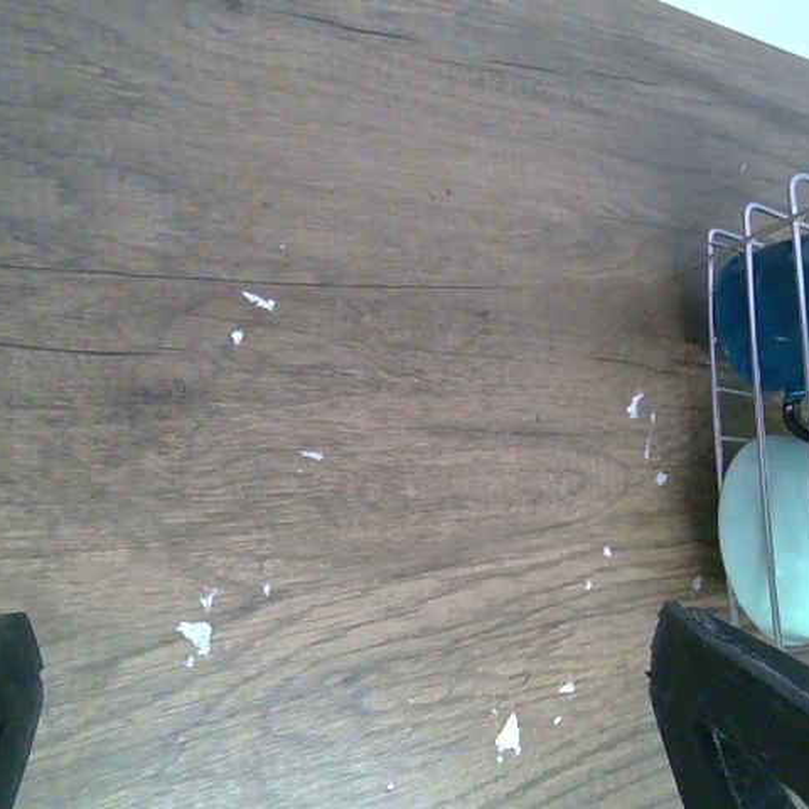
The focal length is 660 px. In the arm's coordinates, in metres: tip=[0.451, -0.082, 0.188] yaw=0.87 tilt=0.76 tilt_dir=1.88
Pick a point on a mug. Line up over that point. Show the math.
Mug: at (774, 262)
Where the gripper would land: (136, 582)
Error right in the picture ≈ 0.328 m
Error up in the picture ≈ 0.165 m
Picture right, in the arm's axes = (cos(yaw), sin(yaw)) = (cos(0.87), sin(0.87)) = (0.645, 0.764)
Picture up, in the arm's axes = (-sin(yaw), cos(yaw)) = (-0.764, 0.645)
Move = error right × picture right + error up × picture up = 0.328 × (0.645, 0.764) + 0.165 × (-0.764, 0.645) = (0.086, 0.357) m
New position = tip + move = (0.451, -0.082) + (0.086, 0.357) = (0.537, 0.275) m
Length of the move = √(0.086² + 0.357²) = 0.367 m
Lined up to begin with (within 0.02 m)? 0.367 ≥ 0.02, so no
